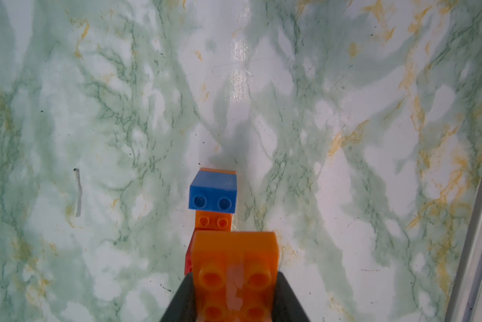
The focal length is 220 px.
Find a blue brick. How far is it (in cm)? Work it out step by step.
Location: (214, 186)
Opposite edges: (190, 189), (236, 194)
Span in pixels = √((236 − 190)² + (194 − 189)²) = 46 px
Real span ≈ 3.1 cm
Depth = focal length × real span ÷ span in pixels = 220 × 3.1 ÷ 46 = 14.8 cm
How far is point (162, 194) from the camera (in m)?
0.191
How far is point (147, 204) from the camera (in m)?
0.192
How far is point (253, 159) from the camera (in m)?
0.187
